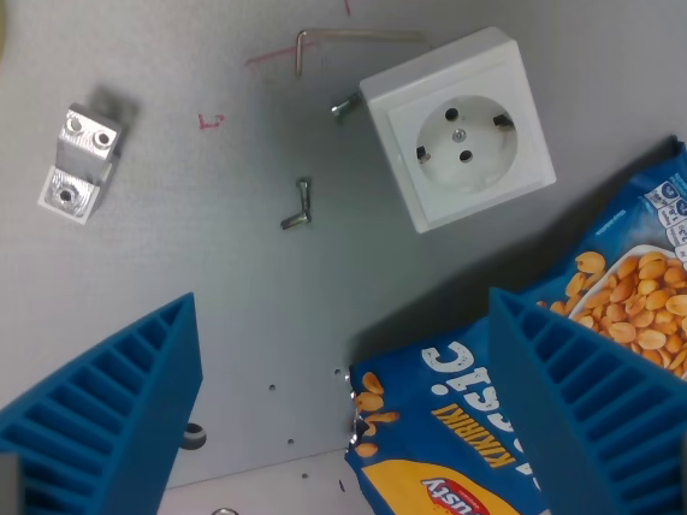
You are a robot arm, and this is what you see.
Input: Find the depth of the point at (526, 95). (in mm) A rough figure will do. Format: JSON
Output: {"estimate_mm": 290}
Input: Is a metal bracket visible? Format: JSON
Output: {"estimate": true}
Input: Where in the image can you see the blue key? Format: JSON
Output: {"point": null}
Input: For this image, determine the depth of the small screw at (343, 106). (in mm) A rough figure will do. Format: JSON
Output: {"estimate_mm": 336}
